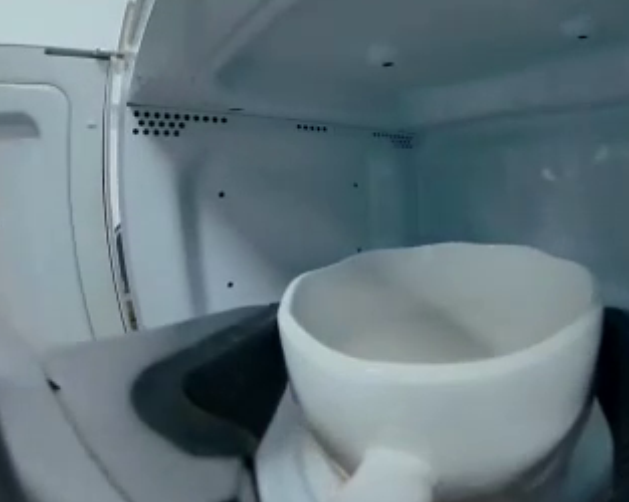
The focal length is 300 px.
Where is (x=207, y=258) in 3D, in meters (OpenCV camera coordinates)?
(-0.075, 0.006, 0.231)

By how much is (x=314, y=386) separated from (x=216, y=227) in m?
0.18

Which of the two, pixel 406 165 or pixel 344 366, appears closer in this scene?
pixel 344 366

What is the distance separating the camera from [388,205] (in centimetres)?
31.8

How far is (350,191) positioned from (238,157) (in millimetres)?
120

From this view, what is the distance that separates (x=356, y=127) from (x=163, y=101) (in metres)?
0.16

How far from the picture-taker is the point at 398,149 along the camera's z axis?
301mm

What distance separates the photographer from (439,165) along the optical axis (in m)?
0.28

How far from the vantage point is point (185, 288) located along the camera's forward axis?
213mm

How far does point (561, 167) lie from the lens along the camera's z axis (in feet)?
0.60

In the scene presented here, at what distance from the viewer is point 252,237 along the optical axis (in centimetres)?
25.1

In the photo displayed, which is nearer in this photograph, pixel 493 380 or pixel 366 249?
pixel 493 380

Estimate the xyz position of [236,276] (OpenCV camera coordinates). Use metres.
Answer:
(-0.059, 0.019, 0.247)

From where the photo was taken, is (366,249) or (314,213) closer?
(314,213)

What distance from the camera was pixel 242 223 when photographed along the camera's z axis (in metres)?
0.24

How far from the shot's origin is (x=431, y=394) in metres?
0.06

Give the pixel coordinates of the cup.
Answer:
[441, 334]

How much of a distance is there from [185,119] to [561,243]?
0.30 m
